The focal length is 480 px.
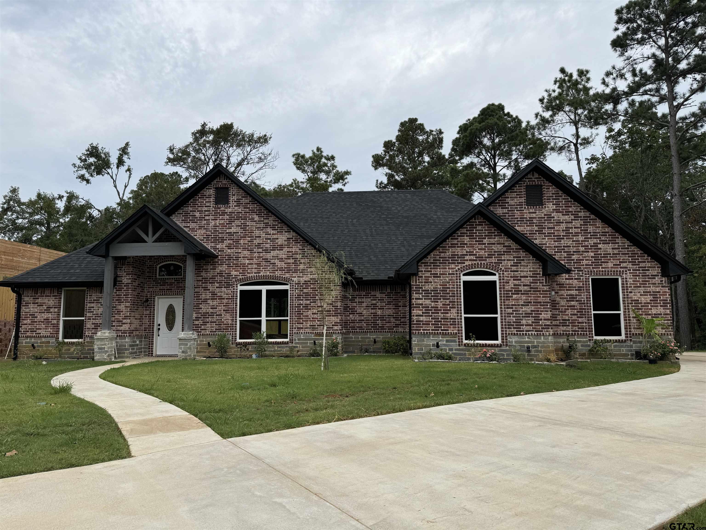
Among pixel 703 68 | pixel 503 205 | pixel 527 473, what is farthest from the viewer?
pixel 703 68

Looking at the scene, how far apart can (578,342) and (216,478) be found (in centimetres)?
1410

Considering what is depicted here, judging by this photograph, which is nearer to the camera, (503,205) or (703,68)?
(503,205)

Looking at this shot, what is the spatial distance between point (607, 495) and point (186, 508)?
137 inches

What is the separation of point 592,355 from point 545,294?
2795mm

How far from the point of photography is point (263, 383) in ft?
32.6

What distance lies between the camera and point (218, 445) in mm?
5613

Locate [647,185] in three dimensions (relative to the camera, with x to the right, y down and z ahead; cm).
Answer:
(2039, -551, 3303)

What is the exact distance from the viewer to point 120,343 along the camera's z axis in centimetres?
1662

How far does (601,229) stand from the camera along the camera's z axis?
16.1 m

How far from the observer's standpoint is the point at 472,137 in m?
40.0

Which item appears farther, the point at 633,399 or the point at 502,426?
the point at 633,399

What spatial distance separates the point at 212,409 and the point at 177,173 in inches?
1640

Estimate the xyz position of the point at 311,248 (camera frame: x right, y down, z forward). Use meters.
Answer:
(-1.52, -0.59, 17.23)

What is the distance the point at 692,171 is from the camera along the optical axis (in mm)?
35406

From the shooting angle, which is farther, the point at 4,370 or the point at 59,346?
the point at 59,346

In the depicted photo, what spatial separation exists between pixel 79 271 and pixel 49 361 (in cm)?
337

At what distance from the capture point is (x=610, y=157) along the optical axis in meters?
35.1

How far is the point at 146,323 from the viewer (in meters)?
17.6

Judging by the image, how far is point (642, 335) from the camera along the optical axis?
50.6 ft

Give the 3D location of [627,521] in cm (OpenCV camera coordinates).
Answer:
(203, 190, 353)

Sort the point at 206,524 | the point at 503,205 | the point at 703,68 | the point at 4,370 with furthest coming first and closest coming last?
the point at 703,68, the point at 503,205, the point at 4,370, the point at 206,524

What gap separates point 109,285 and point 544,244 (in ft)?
49.2
